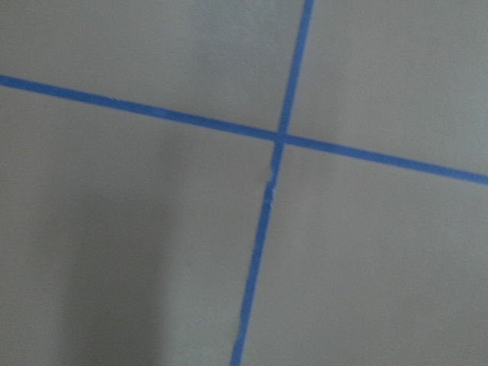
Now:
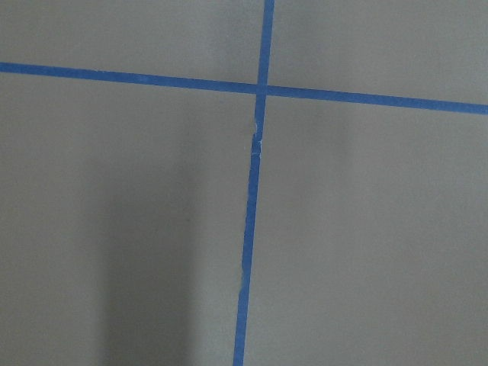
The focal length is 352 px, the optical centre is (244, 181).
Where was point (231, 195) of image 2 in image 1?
[238, 242]
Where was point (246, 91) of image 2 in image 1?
[265, 138]
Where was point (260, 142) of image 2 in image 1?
[272, 190]
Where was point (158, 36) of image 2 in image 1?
[180, 70]
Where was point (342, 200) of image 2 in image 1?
[348, 257]
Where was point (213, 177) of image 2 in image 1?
[221, 221]
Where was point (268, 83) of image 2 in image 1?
[287, 132]
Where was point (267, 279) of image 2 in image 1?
[265, 331]
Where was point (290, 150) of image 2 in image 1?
[302, 202]
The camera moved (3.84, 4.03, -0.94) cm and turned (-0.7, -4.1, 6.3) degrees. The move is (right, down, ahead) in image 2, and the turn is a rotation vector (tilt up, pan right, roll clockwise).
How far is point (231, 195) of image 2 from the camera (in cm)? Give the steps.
Match in image 1: (238, 242)
Lens distortion: small
Corrected for the turn = (238, 242) rotated by (0.7, 4.1, -6.3) degrees = (270, 237)
Parallax in y = 237 - 195 = 42 px
Pixels from centre = 237 - 181 = 56 px
Depth = (focal length * move down - pixels from centre * move ahead) / parallax = (352 * 4.03 - 56 * (-0.94)) / 42 = (1418.56 - (-52.64)) / 42 = 1471.2 / 42 = 35.0 cm
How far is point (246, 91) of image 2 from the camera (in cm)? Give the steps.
Match in image 1: (265, 138)
Lens distortion: small
Corrected for the turn = (265, 138) rotated by (0.7, 4.1, -6.3) degrees = (285, 130)
Parallax in x = 285 - 246 = 39 px
Pixels from centre = 285 - 244 = 41 px
Depth = (focal length * move right - pixels from centre * move ahead) / parallax = (352 * 3.84 - 41 * (-0.94)) / 39 = (1351.68 - (-38.54)) / 39 = 1390.22 / 39 = 35.6 cm
